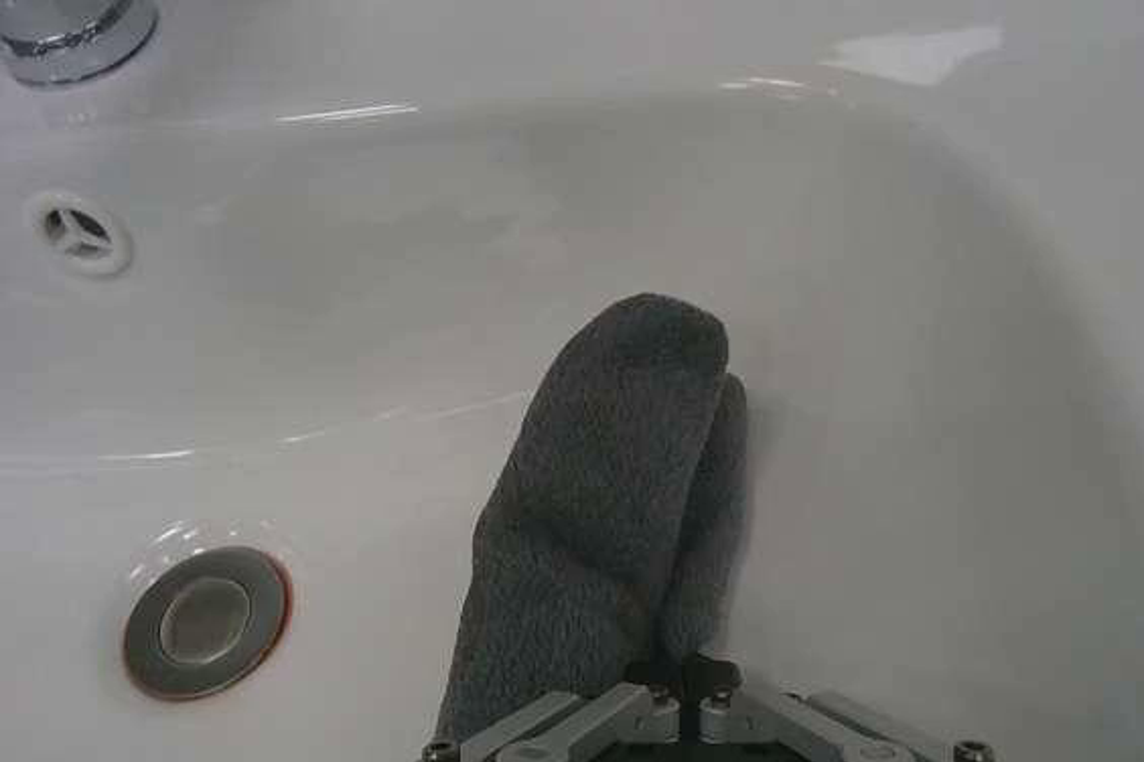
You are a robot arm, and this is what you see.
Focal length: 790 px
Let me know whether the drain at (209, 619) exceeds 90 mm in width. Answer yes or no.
no
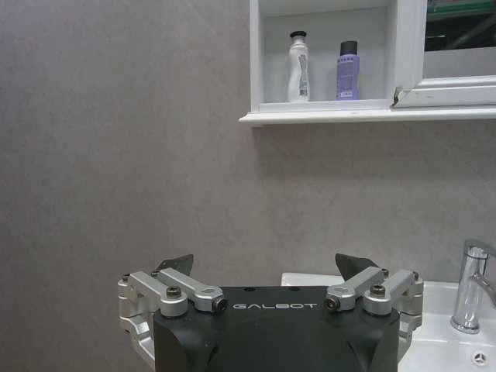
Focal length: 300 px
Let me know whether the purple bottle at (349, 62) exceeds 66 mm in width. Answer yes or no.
no
